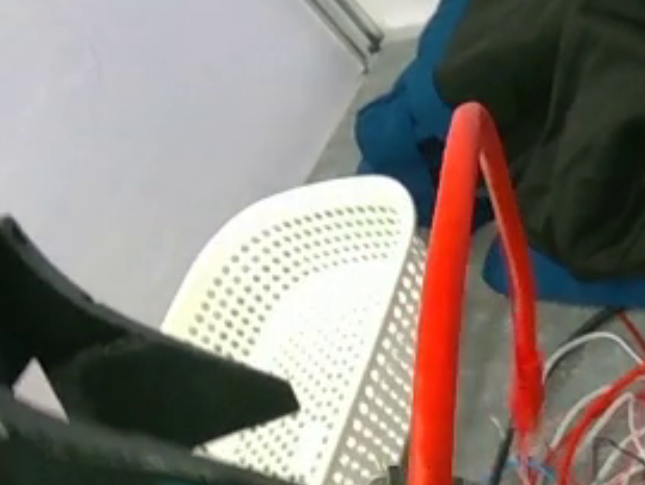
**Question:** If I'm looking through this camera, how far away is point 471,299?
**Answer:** 26.3 inches

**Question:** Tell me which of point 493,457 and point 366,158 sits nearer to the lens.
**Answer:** point 493,457

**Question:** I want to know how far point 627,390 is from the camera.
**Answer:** 20.7 inches

